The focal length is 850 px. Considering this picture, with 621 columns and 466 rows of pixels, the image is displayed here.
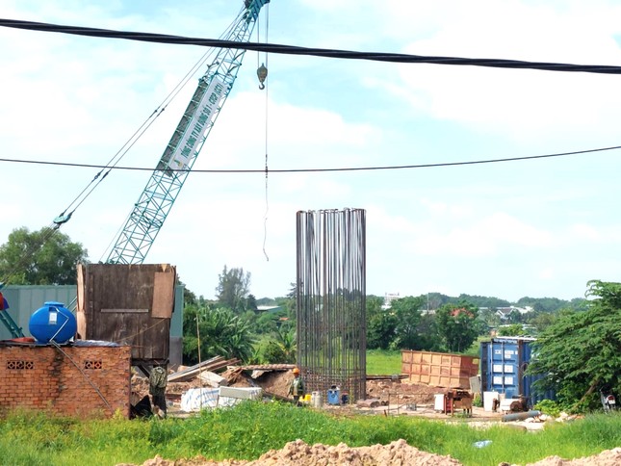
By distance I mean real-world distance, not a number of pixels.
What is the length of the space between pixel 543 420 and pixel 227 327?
2791 centimetres

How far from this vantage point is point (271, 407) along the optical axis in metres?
15.2

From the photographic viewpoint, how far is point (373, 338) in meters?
67.6

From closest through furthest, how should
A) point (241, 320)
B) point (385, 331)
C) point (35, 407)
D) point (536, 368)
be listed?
point (35, 407) < point (536, 368) < point (241, 320) < point (385, 331)

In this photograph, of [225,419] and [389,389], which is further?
[389,389]

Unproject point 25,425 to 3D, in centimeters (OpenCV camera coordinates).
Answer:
(-515, 347, 1543)

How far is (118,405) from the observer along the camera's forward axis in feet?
57.2

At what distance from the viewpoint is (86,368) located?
17.3 meters

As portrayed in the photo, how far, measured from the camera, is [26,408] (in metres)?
16.6

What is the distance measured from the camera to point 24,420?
1580cm

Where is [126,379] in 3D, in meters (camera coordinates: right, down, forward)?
(-3.78, 3.02, 17.55)

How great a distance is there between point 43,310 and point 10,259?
2275 inches

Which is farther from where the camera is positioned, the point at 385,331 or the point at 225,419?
the point at 385,331

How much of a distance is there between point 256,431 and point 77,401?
4990 mm

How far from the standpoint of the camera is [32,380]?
671 inches

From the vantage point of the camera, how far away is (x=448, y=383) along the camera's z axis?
32.7 meters

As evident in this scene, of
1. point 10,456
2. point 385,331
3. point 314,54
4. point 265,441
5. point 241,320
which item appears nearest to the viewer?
point 314,54

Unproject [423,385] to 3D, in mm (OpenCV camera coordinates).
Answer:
(4349, 5892, 32969)

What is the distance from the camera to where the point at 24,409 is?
1634 cm

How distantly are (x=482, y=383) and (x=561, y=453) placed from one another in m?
12.6

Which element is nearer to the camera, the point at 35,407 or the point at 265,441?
the point at 265,441

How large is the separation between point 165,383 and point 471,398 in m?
9.01

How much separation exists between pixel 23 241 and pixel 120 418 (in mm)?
59944
